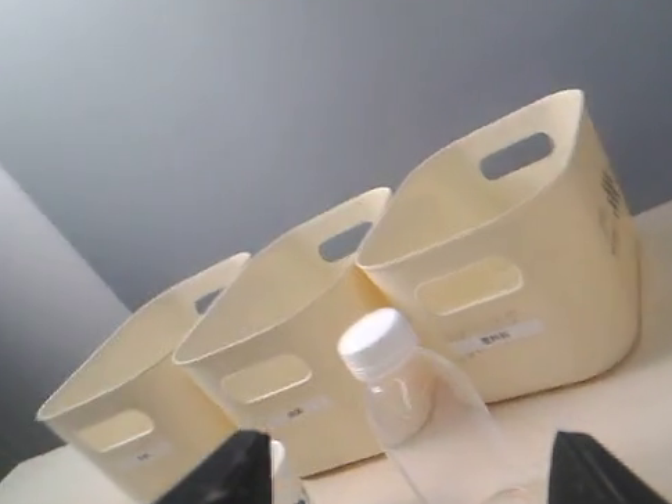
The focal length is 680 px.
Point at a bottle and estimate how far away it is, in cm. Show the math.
Position in the image: (432, 421)
Edges: (397, 465), (486, 408)
Span in pixels = √((486 − 397)² + (465 − 408)²) = 106 px
Physical span ≈ 5.8 cm
Distance from the camera = focal length × physical span / span in pixels = 680 × 5.8 / 106 = 37.2 cm
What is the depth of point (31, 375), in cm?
155.3
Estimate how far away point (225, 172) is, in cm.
107.7
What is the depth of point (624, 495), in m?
0.094
